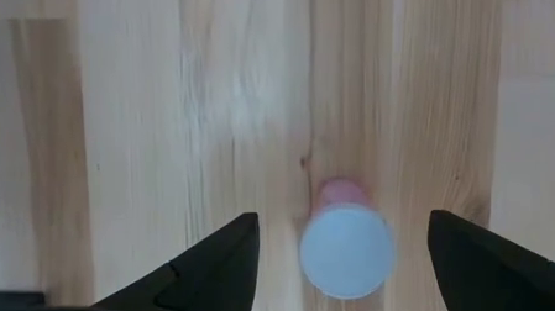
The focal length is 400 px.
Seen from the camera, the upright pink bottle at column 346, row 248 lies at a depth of 10.9 centimeters.
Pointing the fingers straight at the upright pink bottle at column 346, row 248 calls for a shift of 0.1 centimeters right and 0.5 centimeters down.
